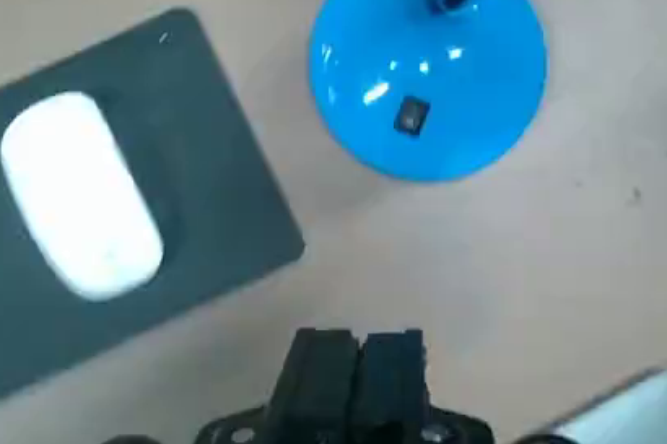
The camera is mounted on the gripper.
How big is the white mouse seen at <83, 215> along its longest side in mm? 114
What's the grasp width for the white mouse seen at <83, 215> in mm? 59
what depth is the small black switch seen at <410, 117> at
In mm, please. 358
